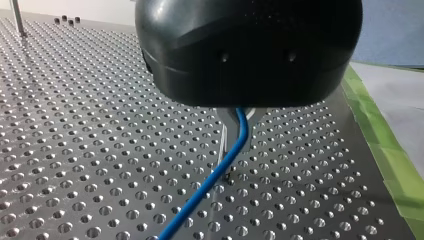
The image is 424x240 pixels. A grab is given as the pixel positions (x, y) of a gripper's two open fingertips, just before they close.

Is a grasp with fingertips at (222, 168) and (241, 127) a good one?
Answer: No

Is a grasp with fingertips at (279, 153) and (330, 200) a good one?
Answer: No

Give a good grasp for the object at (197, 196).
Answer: [[169, 201], [239, 172]]

